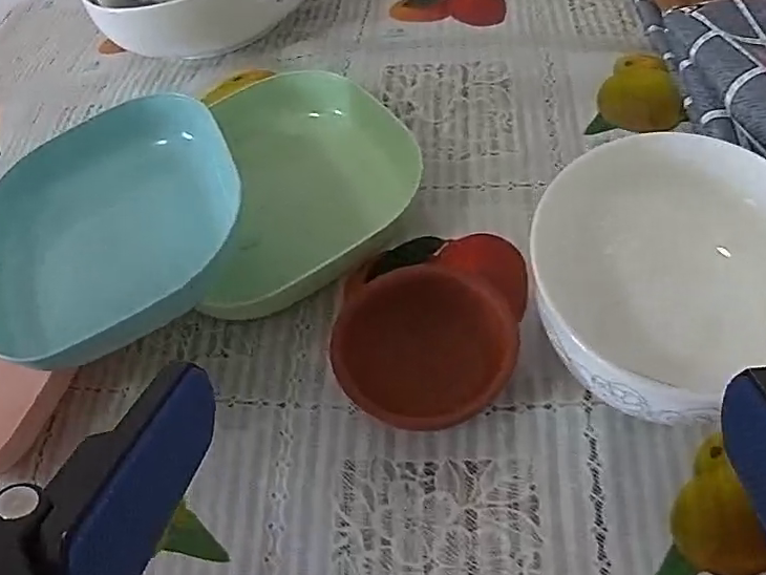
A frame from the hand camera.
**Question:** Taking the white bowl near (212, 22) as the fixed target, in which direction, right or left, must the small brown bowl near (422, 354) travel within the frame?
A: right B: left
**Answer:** B

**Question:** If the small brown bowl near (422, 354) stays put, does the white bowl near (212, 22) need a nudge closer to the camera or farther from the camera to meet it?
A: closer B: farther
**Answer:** A

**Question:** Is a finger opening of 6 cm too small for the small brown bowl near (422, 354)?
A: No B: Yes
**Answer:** B

